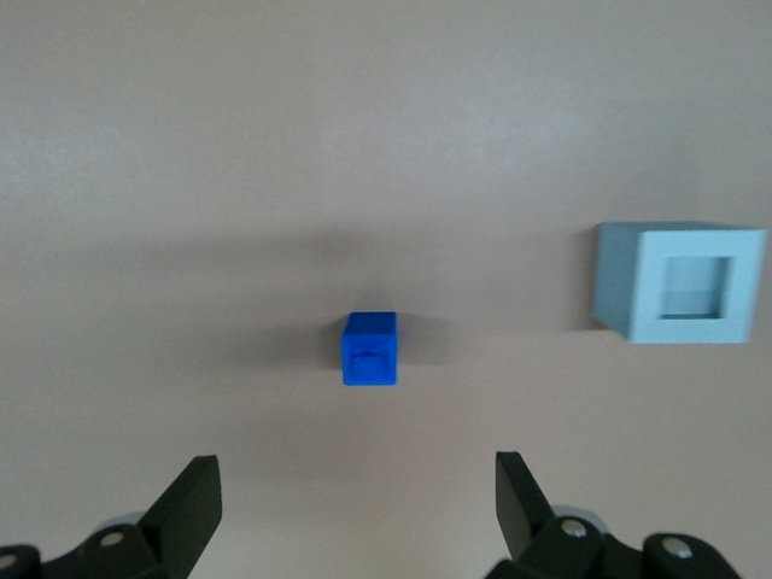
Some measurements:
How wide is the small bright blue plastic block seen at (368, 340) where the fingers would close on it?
4.6 cm
